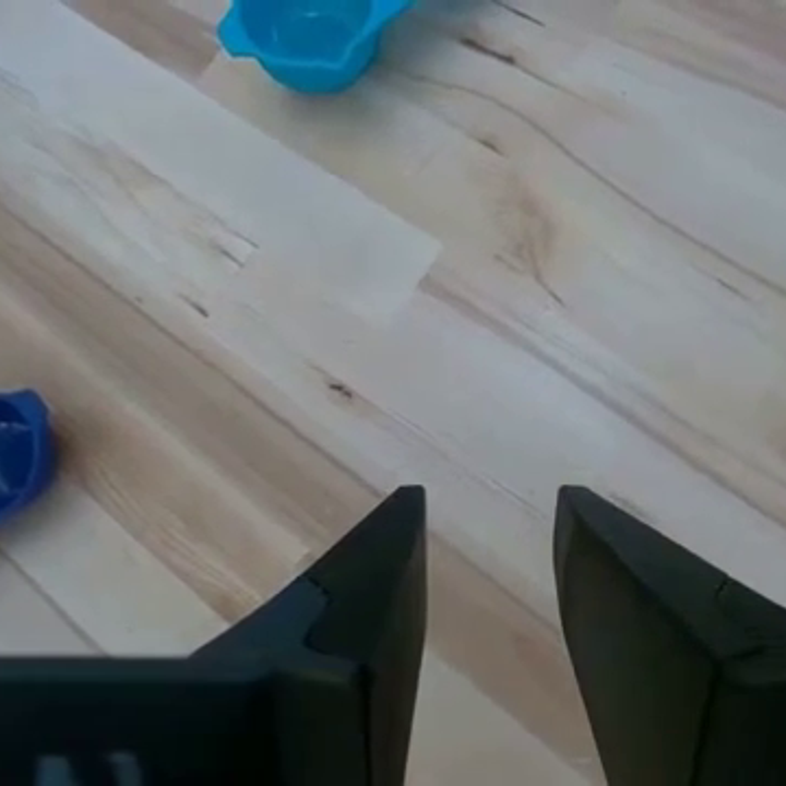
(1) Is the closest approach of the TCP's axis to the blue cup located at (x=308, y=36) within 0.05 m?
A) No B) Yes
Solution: A) No
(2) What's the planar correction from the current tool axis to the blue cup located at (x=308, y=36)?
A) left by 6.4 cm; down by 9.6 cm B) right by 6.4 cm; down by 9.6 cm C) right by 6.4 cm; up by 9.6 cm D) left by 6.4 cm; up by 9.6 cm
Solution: D) left by 6.4 cm; up by 9.6 cm
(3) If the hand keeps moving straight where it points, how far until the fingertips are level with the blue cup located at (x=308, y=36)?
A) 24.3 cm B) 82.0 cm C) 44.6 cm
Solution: A) 24.3 cm
